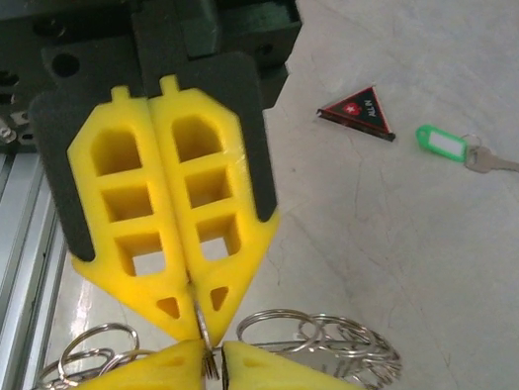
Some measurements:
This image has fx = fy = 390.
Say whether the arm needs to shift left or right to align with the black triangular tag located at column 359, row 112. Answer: right
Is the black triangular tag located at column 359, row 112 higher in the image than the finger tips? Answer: yes
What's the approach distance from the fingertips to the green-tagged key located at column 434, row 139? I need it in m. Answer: 0.252 m
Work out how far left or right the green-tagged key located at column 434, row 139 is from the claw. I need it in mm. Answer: right: 187 mm
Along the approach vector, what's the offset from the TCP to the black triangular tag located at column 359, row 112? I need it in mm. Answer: 282 mm
